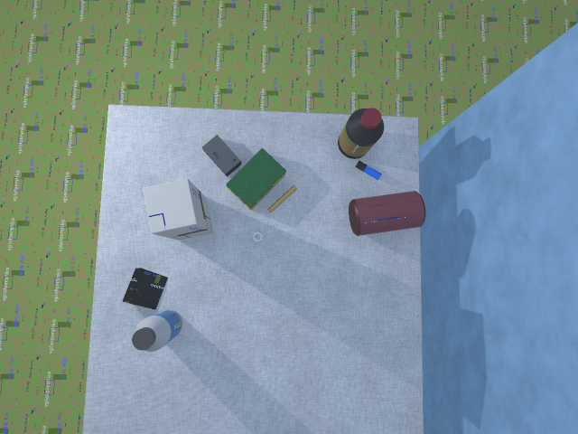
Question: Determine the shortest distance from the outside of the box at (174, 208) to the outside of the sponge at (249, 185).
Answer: 43 millimeters

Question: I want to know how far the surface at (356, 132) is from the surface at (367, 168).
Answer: 106 millimeters

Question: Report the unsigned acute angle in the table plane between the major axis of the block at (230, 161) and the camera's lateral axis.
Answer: 48°

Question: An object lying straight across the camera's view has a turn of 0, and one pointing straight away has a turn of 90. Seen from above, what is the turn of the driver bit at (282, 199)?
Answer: 43°

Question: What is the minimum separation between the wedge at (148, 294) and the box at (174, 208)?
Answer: 69 millimeters

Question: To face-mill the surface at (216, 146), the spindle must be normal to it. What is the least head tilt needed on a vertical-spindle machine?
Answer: 0°

